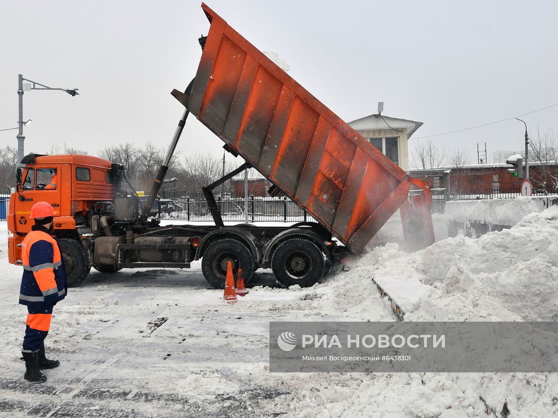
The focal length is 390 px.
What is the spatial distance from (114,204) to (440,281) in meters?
6.85

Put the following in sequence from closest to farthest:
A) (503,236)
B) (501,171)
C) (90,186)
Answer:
(503,236) < (90,186) < (501,171)

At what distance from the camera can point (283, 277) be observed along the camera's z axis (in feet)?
25.1

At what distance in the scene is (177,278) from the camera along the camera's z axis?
9.38 meters

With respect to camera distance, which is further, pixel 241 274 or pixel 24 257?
pixel 241 274

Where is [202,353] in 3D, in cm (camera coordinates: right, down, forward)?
(-88, 166, 448)

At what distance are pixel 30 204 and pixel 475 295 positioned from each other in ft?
27.2

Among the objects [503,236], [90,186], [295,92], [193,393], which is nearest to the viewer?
[193,393]

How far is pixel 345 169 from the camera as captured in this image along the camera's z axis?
720 centimetres

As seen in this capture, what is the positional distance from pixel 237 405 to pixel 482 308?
94.9 inches

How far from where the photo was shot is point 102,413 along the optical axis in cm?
325

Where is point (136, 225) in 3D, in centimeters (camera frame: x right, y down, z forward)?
(-324, 38, 885)

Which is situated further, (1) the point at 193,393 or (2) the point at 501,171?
(2) the point at 501,171

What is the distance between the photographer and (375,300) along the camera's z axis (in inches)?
226

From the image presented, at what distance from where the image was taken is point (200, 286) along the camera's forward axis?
828 cm

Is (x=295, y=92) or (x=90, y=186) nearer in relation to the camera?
(x=295, y=92)

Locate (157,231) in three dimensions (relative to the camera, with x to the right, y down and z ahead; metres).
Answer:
(-2.68, 0.50, 8.64)

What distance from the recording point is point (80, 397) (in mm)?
3531

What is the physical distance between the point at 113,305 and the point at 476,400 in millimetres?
5777

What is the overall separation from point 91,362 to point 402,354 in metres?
3.30

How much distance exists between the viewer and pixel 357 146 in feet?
23.3

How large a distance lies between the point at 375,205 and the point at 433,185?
12.5 meters

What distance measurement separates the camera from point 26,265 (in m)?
3.97
